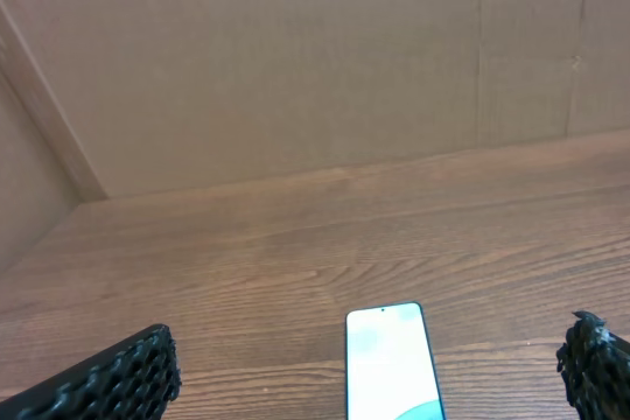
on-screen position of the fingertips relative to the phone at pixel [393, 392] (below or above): Above.
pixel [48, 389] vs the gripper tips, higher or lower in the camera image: Lower.
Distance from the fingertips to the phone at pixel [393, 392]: 23.5 cm.
